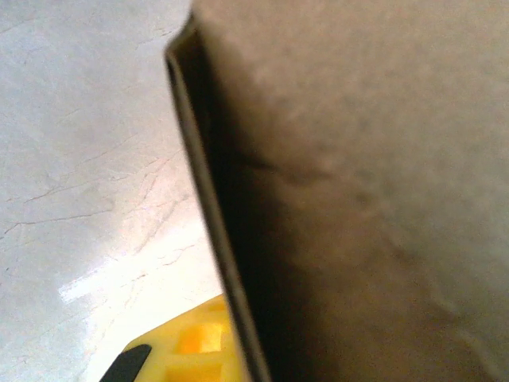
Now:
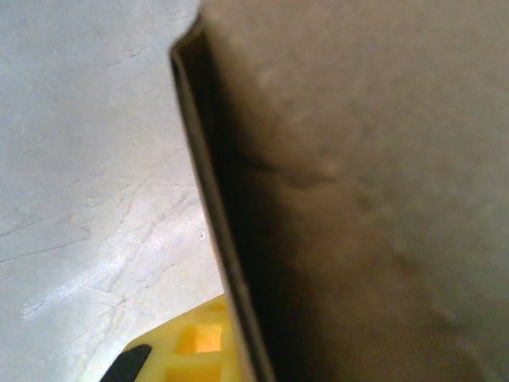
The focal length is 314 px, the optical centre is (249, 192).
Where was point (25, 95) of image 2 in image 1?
[62, 67]
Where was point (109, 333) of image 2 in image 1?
[127, 305]
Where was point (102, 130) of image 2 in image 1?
[131, 106]
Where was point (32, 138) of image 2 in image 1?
[65, 109]
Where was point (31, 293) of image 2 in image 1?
[57, 257]
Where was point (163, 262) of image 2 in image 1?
[183, 241]
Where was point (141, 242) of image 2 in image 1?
[162, 219]
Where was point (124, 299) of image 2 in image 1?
[143, 274]
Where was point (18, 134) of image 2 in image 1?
[53, 103]
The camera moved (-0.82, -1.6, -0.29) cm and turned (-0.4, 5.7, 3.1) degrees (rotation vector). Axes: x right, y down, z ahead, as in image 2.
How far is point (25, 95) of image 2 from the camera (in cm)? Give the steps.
Same point in image 1: (62, 67)
Lens distortion: small
Without the rotation = (62, 67) rotated by (0.4, -5.7, -3.1) degrees = (9, 68)
Shift in y = 68 - 95 = -27 px
Pixels from centre = 68 - 192 = -124 px
Depth = (focal length · move down - pixels from centre · move ahead) / shift = (314 · (-1.6) - (-124) · (-0.29)) / (-27) = (-502.4 - 35.96) / (-27) = -538.36 / (-27) = 19.9 cm
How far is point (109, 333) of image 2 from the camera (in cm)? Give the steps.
Same point in image 1: (127, 305)
Lens distortion: small
Without the rotation = (127, 305) rotated by (0.4, -5.7, -3.1) degrees = (97, 315)
Shift in y = 315 - 333 = -18 px
Pixels from centre = 315 - 192 = 123 px
Depth = (focal length · move down - pixels from centre · move ahead) / shift = (314 · (-1.6) - 123 · (-0.29)) / (-18) = (-502.4 - (-35.67)) / (-18) = -466.73 / (-18) = 25.9 cm
